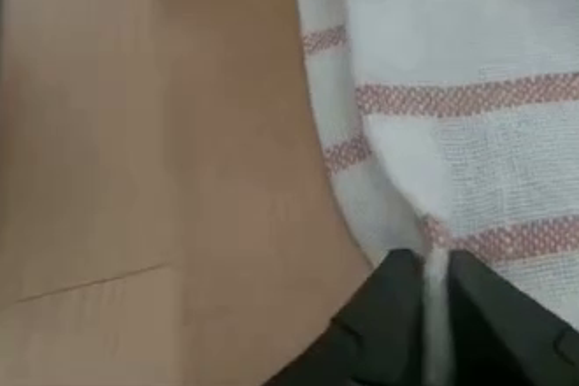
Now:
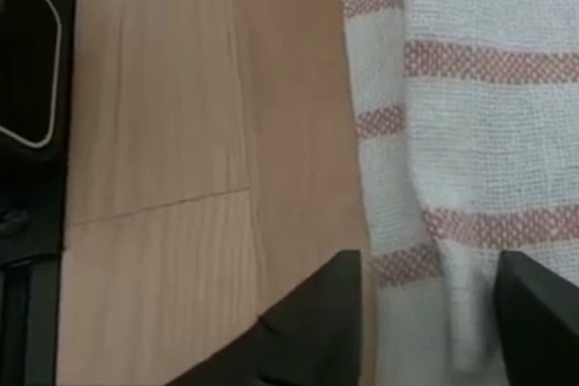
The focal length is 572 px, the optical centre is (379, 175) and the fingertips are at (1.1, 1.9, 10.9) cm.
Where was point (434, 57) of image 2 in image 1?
[382, 96]
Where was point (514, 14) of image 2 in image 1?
[462, 46]
